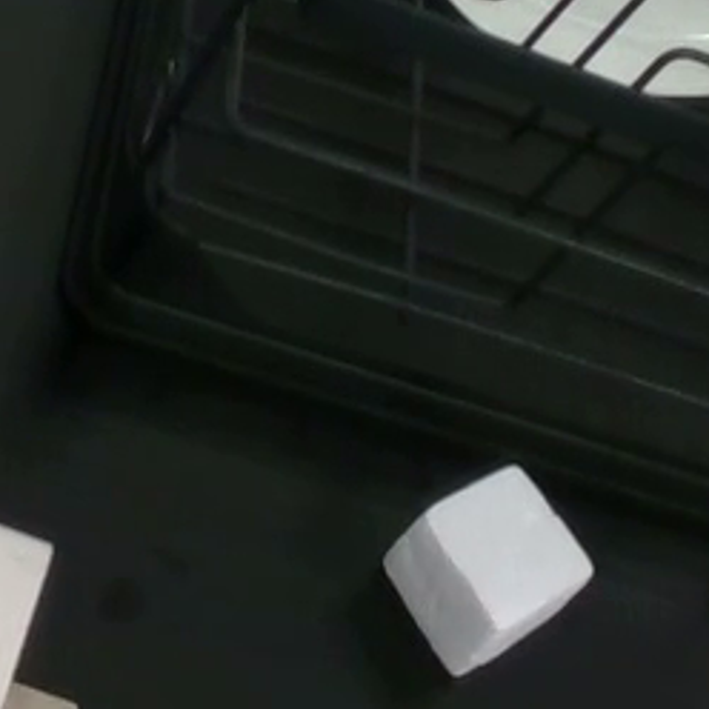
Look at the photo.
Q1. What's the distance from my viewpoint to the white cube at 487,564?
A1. Somewhere near 0.429 metres.

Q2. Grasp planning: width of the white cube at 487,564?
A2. About 0.044 metres across.

